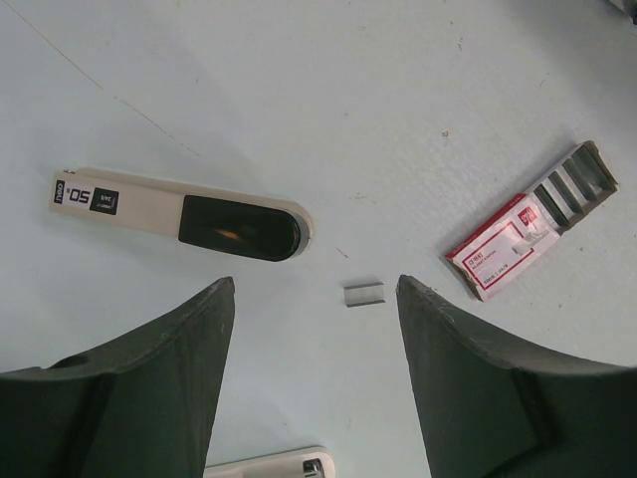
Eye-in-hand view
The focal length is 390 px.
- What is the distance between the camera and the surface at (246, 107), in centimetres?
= 25
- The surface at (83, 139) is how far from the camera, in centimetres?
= 25
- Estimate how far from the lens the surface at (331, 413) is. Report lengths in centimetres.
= 27
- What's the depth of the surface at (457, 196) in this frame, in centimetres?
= 26
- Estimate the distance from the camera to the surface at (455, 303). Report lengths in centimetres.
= 27
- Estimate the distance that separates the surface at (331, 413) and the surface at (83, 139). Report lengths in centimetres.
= 25
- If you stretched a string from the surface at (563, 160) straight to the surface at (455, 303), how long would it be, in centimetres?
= 12
